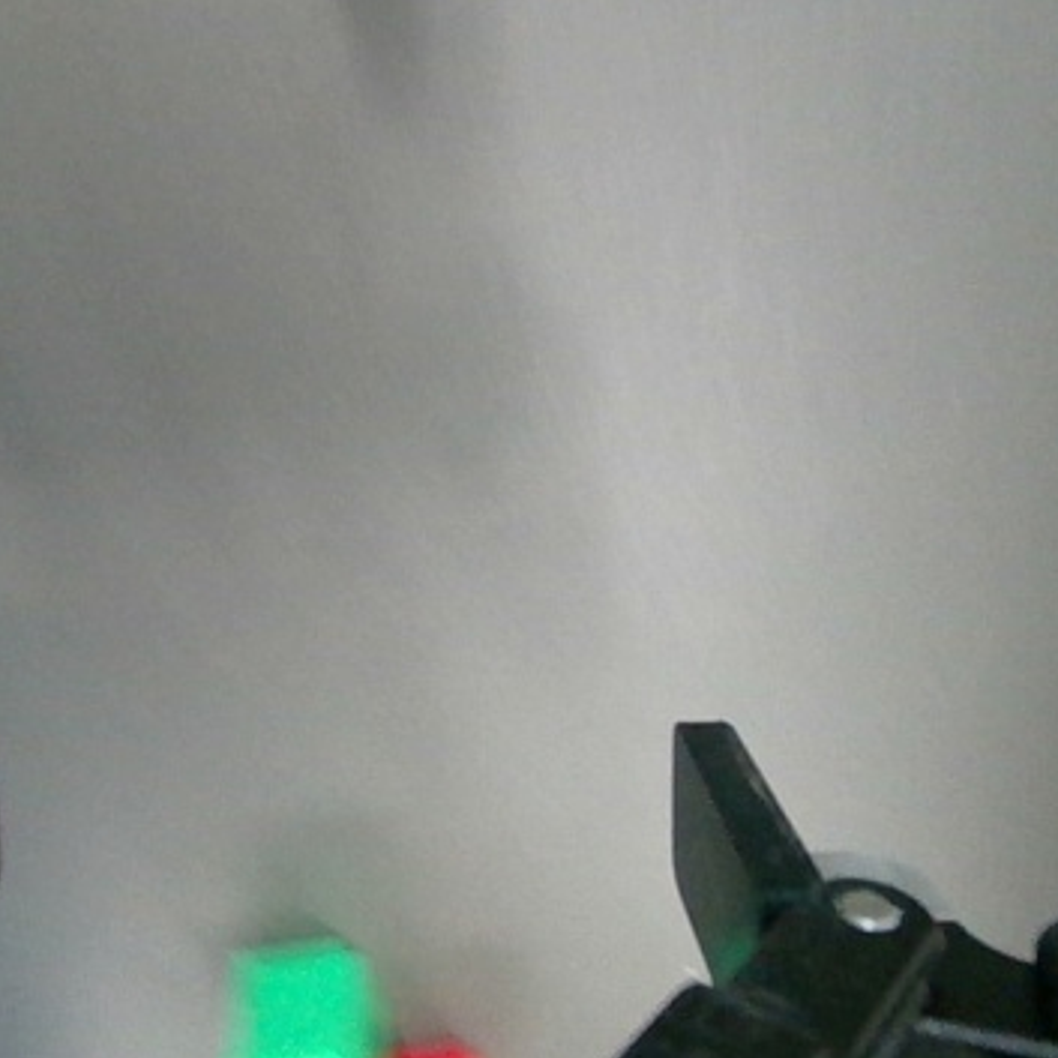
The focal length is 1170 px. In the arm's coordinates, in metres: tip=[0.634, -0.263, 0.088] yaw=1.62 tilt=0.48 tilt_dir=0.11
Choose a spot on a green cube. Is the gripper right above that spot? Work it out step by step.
Green cube: at (304, 1002)
Going straight down, the gripper lands at: (343, 423)
Error right in the picture ≈ -0.022 m
Error up in the picture ≈ -0.197 m
Picture right, in the arm's axes = (cos(yaw), sin(yaw)) = (cos(1.62), sin(1.62)) = (-0.049, 0.999)
Picture up, in the arm's axes = (-sin(yaw), cos(yaw)) = (-0.999, -0.049)
Move = error right × picture right + error up × picture up = -0.022 × (-0.049, 0.999) + (-0.197) × (-0.999, -0.049) = (0.198, -0.012) m
Target = tip + move = (0.634, -0.263) + (0.198, -0.012) = (0.832, -0.275) m
Distance to move = √(0.198² + (-0.012)²) = 0.198 m
Lined up (within 0.02 m)? 0.198 ≥ 0.02, so no
